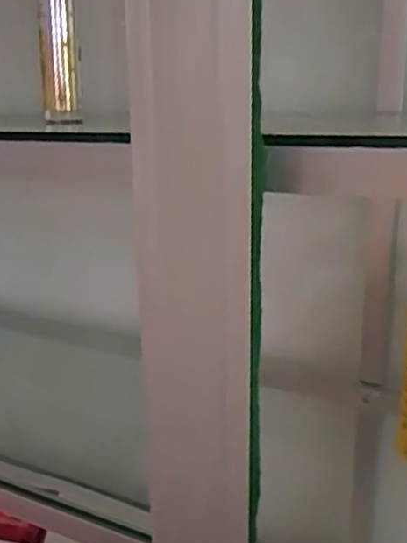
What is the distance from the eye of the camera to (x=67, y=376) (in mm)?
1213

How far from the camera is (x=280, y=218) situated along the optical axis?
551 millimetres

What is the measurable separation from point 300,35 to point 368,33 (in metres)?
0.064

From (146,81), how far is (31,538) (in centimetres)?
41.8

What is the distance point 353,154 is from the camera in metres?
0.549

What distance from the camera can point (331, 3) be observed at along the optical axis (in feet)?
1.644

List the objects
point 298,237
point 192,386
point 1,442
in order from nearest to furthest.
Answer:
1. point 192,386
2. point 298,237
3. point 1,442

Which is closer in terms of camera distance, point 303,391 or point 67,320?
point 303,391

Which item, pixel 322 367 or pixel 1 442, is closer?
pixel 322 367

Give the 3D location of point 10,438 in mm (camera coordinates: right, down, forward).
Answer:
(-338, 293, 1151)

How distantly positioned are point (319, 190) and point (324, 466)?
0.868ft

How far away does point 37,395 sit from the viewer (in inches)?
46.57

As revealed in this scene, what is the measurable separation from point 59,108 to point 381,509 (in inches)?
18.23

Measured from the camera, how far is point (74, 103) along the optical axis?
505 mm

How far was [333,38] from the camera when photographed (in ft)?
1.666

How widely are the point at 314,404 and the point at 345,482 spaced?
0.299 feet

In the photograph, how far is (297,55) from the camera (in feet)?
1.612

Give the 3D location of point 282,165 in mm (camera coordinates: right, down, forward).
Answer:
(60, -81, 537)

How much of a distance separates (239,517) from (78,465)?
94.7 centimetres

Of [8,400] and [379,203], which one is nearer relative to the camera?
[379,203]

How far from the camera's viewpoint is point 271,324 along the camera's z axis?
22.81 inches

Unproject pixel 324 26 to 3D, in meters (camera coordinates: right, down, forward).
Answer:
(0.086, -0.173, 0.502)

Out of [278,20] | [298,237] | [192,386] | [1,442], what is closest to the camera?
[192,386]
